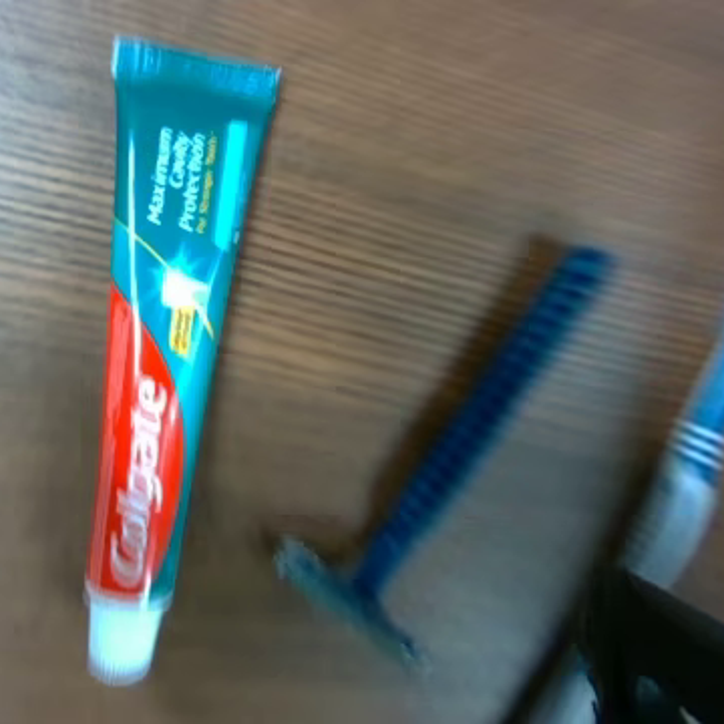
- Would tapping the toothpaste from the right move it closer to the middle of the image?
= no
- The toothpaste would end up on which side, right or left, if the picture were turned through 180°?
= right
